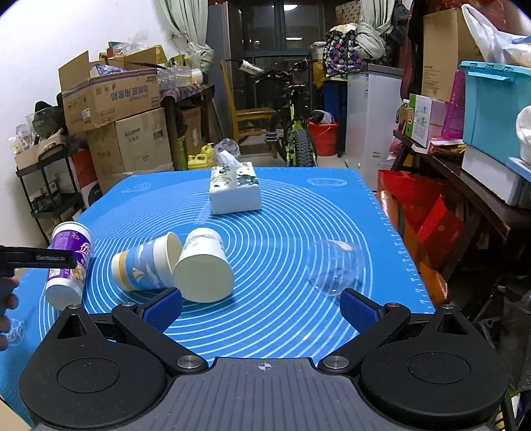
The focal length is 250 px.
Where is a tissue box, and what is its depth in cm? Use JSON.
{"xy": [229, 195], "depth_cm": 38.8}
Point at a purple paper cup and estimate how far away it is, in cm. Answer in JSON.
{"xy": [65, 284], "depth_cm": 21.5}
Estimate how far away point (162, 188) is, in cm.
52.4
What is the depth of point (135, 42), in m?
1.166
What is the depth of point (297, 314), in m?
0.236
